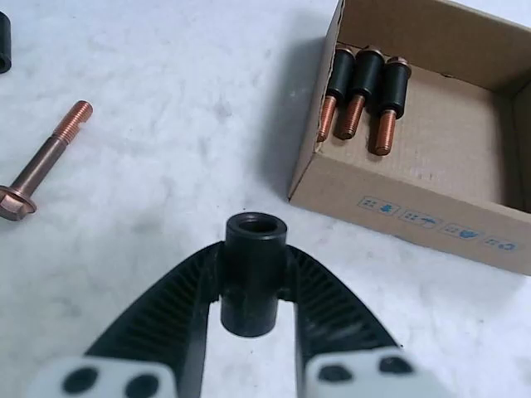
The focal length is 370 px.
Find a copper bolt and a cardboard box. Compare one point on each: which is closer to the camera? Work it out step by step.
Copper bolt: pixel (387, 119), depth ≈ 23.2 cm
Cardboard box: pixel (474, 137), depth ≈ 25.7 cm
Compare the depths: 23.2 < 25.7
Closer: copper bolt
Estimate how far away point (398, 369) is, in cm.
7.7
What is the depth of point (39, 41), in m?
0.232
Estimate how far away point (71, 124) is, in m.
0.199
